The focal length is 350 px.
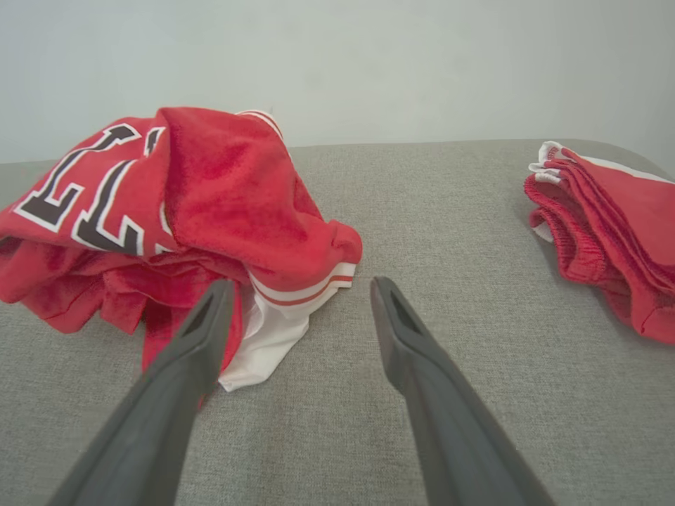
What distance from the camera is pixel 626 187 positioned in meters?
0.245

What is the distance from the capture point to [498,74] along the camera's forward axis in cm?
53.3

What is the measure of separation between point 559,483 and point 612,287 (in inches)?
4.95

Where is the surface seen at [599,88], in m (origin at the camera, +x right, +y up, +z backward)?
(0.388, 0.243, -0.537)

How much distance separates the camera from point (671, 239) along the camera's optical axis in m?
0.202

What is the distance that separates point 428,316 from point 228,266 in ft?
0.412

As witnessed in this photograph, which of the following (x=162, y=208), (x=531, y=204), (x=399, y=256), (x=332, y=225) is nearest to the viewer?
(x=162, y=208)

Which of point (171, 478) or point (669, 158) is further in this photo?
point (669, 158)

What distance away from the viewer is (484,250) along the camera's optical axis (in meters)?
0.259

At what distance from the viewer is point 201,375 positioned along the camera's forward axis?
80mm

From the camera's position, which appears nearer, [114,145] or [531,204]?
[114,145]

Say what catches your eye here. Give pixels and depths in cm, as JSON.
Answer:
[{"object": "garment", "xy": [165, 217], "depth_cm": 13.1}]

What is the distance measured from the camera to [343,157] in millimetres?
400

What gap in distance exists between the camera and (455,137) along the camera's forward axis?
588mm

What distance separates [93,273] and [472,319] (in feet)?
0.680

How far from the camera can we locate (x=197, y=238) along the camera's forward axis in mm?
137

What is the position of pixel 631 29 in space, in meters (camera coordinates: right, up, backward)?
(0.400, 0.304, -0.491)

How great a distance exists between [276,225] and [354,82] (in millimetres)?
455
